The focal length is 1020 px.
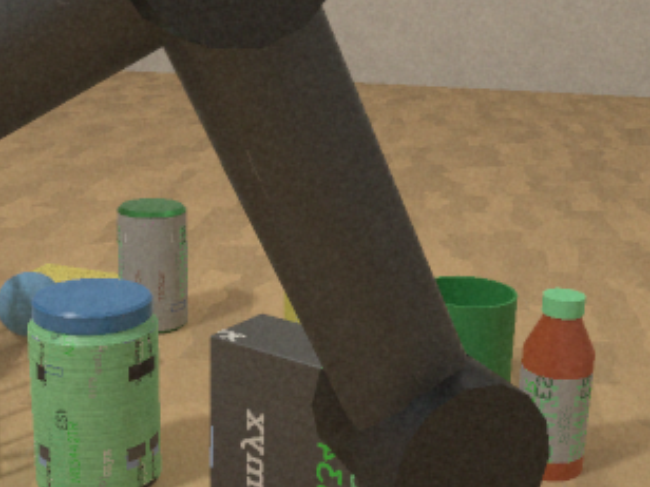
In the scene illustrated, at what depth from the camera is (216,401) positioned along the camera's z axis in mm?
487

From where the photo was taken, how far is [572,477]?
0.737 meters

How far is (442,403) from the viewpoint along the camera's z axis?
333mm

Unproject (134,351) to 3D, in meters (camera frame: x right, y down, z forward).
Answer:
(-0.123, 0.070, 0.665)

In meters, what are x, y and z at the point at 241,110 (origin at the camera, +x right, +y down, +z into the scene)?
(-0.024, -0.038, 0.295)

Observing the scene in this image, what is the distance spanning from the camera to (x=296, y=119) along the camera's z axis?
0.972 feet

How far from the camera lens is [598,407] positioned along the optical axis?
0.857 m

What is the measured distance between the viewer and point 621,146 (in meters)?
2.091

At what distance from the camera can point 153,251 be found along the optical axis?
0.968m

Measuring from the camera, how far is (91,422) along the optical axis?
2.178 ft

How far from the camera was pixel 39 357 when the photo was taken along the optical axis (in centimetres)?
66.3

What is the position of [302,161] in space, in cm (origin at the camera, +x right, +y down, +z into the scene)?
(-0.6, -2.4, 30.1)
